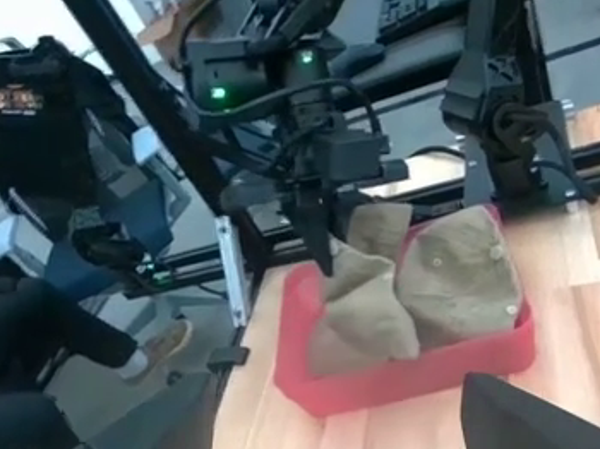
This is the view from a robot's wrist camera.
**Question:** Is the tan cloth at pixel (x=415, y=305) within a radius of 940 millimeters around the gripper fingertips?
1. No
2. Yes
**Answer:** 2. Yes

